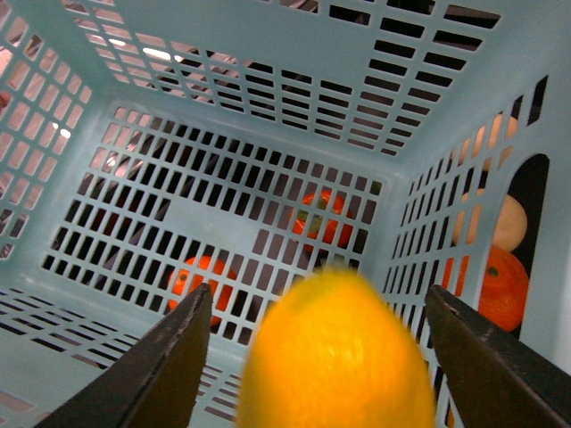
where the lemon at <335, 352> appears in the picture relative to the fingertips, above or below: below
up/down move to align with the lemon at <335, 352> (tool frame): 1.0 cm down
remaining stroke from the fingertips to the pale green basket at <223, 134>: 27.6 cm
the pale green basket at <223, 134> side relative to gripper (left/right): left
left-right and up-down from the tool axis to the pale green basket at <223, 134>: 7.2 cm left, then 3.6 cm down
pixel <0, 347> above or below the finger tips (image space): below
